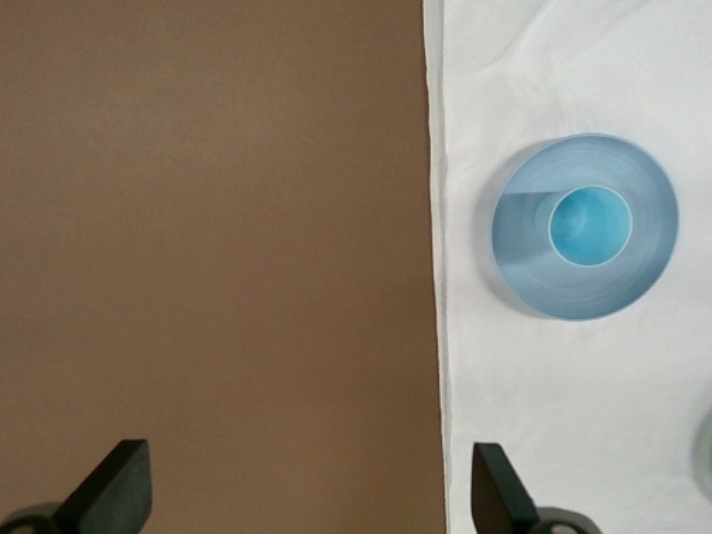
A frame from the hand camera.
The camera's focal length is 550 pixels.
- Can the camera see the plate right now? Return a boolean.
= true
- Estimate the real-world distance between pixel <420, 493> and pixel <678, 458>. Measure in centimeters. Digits only.
= 31.2
